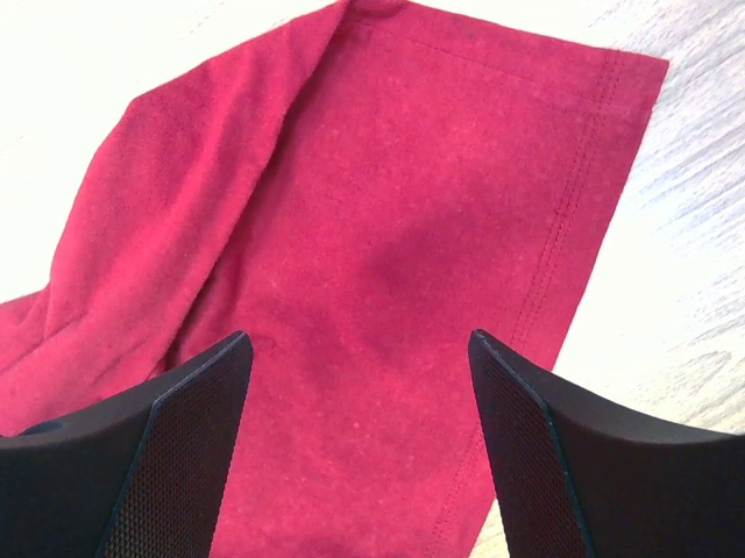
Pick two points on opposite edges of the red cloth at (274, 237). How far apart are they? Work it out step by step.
Real span ≈ 24.0 cm
Edge pixels: (92, 160), (554, 357)
Span in pixels = √((554 - 92)² + (357 - 160)²) = 502 px
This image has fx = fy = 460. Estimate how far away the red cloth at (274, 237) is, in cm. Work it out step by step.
Distance from the camera = focal length × real span / span in pixels = 460 × 24.0 / 502 = 22.0 cm
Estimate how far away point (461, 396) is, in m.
0.23
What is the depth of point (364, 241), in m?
0.22
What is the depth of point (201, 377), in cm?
10.9
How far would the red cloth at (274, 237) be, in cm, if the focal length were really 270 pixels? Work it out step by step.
Distance from the camera = focal length × real span / span in pixels = 270 × 24.0 / 502 = 12.9 cm
